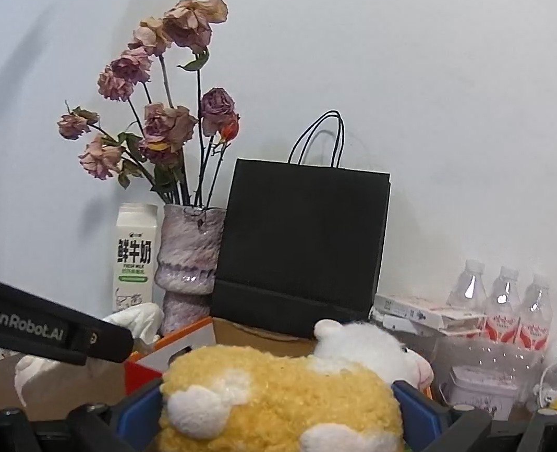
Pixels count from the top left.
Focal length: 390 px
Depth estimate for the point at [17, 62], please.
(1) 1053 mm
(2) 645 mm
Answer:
1
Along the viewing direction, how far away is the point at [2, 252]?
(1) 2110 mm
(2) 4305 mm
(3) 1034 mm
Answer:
3
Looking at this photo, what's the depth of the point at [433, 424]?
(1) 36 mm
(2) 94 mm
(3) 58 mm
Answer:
2
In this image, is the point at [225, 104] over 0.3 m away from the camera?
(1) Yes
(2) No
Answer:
1
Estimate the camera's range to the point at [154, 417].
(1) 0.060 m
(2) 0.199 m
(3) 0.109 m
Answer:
3
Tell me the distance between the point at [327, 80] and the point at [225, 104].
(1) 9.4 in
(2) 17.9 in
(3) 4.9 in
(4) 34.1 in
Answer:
1
